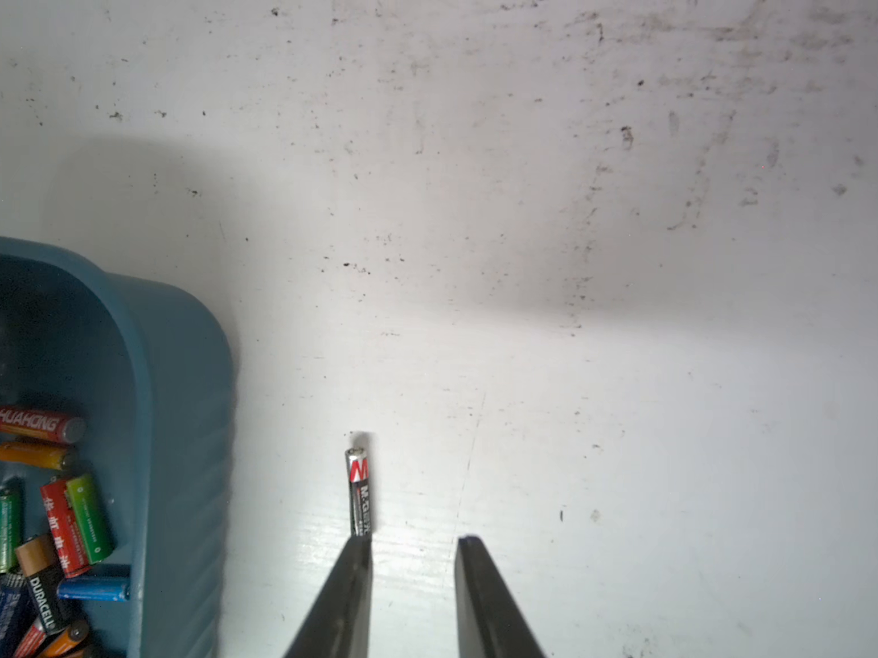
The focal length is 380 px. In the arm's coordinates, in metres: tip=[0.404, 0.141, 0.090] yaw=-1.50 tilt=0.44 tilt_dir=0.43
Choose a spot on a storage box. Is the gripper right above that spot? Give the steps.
Storage box: at (176, 414)
Going straight down, the gripper lands at: (434, 447)
Offset right in the picture: about -0.091 m
Offset up in the picture: about 0.022 m
Picture right, in the arm's axes = (cos(yaw), sin(yaw)) = (cos(-1.50), sin(-1.50)) = (0.071, -0.997)
Picture up, in the arm's axes = (-sin(yaw), cos(yaw)) = (0.997, 0.071)
Move = offset right * picture right + offset up * picture up = -0.091 * (0.071, -0.997) + 0.022 * (0.997, 0.071) = (0.015, 0.092) m
New position = tip + move = (0.404, 0.141) + (0.015, 0.092) = (0.419, 0.233) m
Length of the move = sqrt(0.015^2 + 0.092^2) = 0.093 m
Lined up (within 0.02 m)? 0.093 >= 0.02, so no
